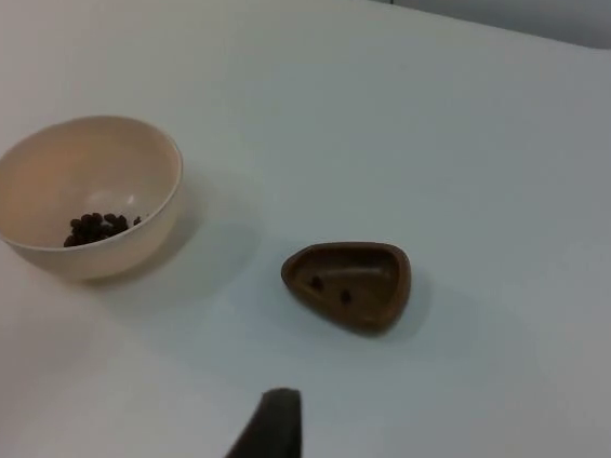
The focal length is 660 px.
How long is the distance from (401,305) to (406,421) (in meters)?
0.081

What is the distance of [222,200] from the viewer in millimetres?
563

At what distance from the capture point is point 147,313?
48.3 centimetres

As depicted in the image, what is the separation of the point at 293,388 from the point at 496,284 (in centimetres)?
17.0

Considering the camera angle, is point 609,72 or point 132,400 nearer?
point 132,400

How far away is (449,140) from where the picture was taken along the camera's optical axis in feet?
1.975

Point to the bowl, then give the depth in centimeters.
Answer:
[83,177], 55.4 centimeters

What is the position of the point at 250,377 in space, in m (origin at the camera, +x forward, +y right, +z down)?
(0.440, -0.037, 0.100)

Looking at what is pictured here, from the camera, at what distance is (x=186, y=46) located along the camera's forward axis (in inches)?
28.91

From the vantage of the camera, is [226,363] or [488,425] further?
[226,363]

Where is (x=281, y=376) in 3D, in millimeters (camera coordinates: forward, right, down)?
(439, -16, 99)

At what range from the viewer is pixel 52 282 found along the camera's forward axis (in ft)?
1.669

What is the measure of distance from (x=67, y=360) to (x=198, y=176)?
200 millimetres

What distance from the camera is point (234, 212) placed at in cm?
55.2

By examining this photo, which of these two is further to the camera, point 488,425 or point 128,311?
point 128,311

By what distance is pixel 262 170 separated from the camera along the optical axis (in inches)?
23.10

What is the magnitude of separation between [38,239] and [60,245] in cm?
1.8

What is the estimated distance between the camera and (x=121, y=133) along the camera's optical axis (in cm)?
54.1

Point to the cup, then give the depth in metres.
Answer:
(348, 282), 0.483 metres
